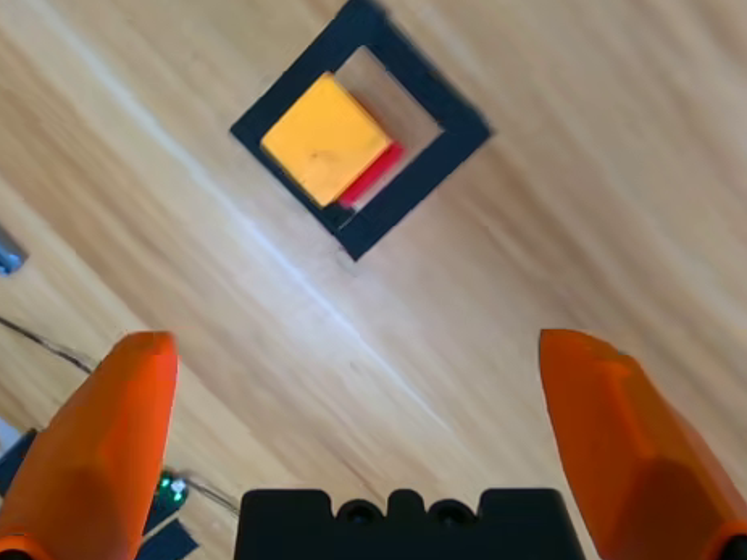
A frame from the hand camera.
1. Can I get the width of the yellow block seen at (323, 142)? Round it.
4 cm, roughly.
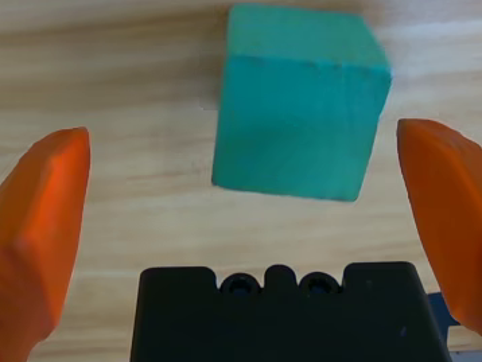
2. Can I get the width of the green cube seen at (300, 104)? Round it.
4 cm, roughly.
